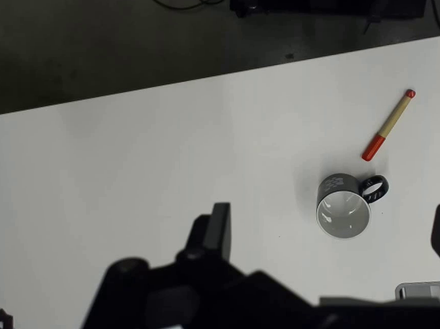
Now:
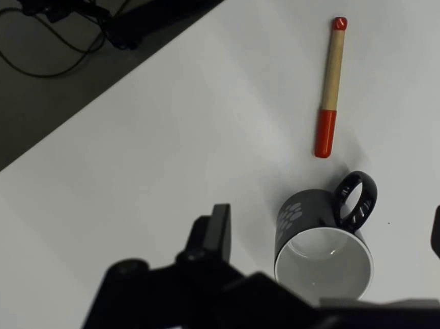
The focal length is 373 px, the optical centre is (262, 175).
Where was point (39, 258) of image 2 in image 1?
[169, 142]
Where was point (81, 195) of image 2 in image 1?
[216, 118]
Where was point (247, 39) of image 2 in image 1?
[357, 77]
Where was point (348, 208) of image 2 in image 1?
[368, 191]
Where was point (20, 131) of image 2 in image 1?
[122, 37]
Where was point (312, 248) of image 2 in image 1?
[335, 207]
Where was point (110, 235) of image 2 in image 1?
[219, 148]
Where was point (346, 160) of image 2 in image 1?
[377, 167]
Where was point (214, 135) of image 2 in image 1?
[311, 120]
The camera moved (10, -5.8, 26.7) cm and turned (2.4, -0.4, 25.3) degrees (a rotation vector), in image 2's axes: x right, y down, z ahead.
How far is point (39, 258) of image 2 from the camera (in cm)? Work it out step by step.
Match in image 1: (169, 142)
Lens distortion: small
Without the rotation = (169, 142) rotated by (-2.4, 0.4, -25.3) degrees = (170, 199)
Parallax in x = 170 - 39 = 131 px
Pixels from centre = 170 - 262 = -92 px
Depth = (focal length * move right - pixels from centre * move ahead) / parallax = (373 * 10 - (-92) * 26.7) / 131 = (3730 - (-2456.4)) / 131 = 6186.4 / 131 = 47.2 cm
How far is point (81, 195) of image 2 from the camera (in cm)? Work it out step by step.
Match in image 1: (216, 118)
Lens distortion: small
Without the rotation = (216, 118) rotated by (-2.4, 0.4, -25.3) degrees = (202, 158)
Parallax in x = 202 - 81 = 121 px
Pixels from centre = 202 - 262 = -60 px
Depth = (focal length * move right - pixels from centre * move ahead) / parallax = (373 * 10 - (-60) * 26.7) / 121 = (3730 - (-1602)) / 121 = 5332 / 121 = 44.1 cm
